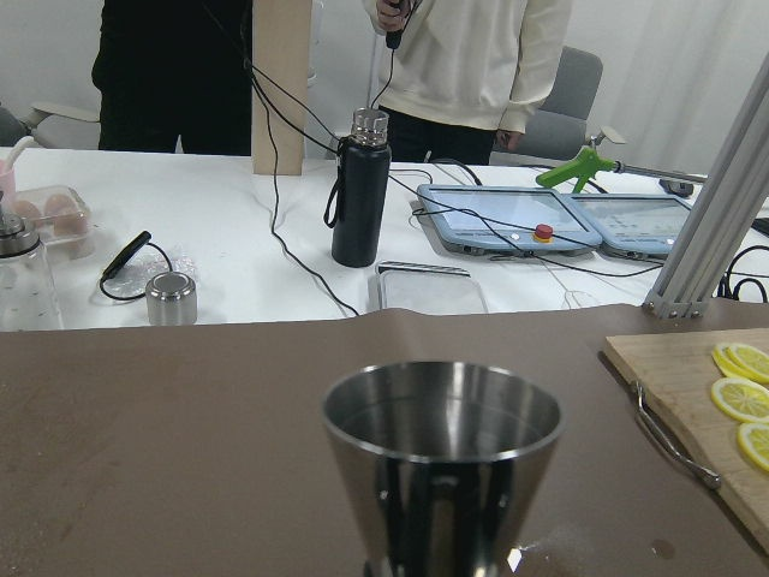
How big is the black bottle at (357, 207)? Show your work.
Real size ≈ 23.1 cm
Edges: (349, 266), (372, 109)
Size in the image = √((372 - 349)² + (266 - 109)²) = 159 px
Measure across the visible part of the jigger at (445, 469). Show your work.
Real size ≈ 8.5 cm
Edges: (339, 469), (544, 469)
Size in the image = 544 - 339 = 205 px
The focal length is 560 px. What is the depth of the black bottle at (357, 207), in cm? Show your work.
Depth = focal length · real size / size in the image = 560 · 23.1 / 159 = 81.4 cm
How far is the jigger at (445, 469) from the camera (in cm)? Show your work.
Depth = focal length · real size / size in the image = 560 · 8.5 / 205 = 23.2 cm
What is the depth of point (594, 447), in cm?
47.4
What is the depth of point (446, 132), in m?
1.465
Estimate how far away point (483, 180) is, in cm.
116.4
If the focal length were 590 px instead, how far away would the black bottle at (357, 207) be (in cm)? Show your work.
Depth = focal length · real size / size in the image = 590 · 23.1 / 159 = 85.7 cm
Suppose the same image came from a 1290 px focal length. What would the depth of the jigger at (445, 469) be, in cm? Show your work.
Depth = focal length · real size / size in the image = 1290 · 8.5 / 205 = 53.5 cm
